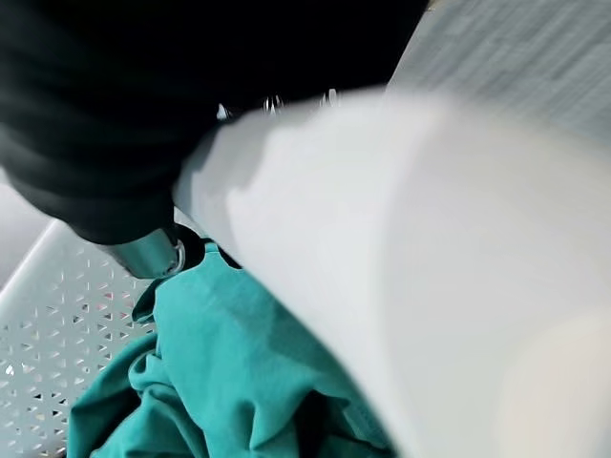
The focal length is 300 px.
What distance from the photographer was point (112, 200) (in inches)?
3.11

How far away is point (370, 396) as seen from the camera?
5.1 cm

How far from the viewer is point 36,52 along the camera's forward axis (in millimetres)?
66

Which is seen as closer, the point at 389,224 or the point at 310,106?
the point at 389,224

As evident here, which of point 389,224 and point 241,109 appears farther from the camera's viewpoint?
point 241,109

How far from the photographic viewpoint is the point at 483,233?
0.137 feet

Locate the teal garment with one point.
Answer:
(220, 383)

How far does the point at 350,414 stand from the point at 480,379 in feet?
0.278

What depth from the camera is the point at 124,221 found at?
84 mm

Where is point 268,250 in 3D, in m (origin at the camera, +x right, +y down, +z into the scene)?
(-0.006, 0.002, 0.078)

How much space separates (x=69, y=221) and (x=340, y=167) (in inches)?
3.09

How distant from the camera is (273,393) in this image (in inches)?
4.55

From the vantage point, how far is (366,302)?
47 mm

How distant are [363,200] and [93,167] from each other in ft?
0.246

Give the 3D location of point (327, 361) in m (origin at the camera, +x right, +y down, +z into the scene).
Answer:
(0.013, 0.040, 0.103)

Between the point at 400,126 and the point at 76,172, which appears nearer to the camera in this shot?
the point at 400,126

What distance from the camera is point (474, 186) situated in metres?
0.040
